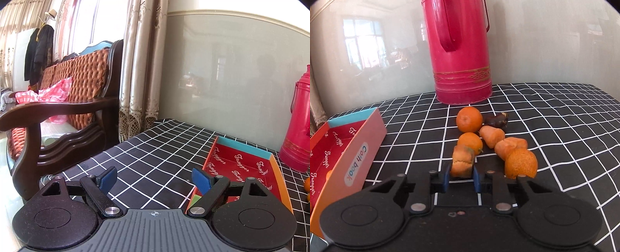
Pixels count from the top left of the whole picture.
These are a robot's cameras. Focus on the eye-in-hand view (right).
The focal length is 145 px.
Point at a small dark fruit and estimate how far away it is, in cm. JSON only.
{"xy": [498, 120], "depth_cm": 20.0}
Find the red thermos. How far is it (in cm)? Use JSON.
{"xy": [460, 52], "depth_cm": 25.7}
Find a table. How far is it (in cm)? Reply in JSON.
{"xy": [561, 120], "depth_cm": 22.3}
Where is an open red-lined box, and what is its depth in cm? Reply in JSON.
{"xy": [366, 139], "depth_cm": 18.0}
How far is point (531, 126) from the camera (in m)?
0.22
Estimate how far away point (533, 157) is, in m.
0.13
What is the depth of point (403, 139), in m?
0.23
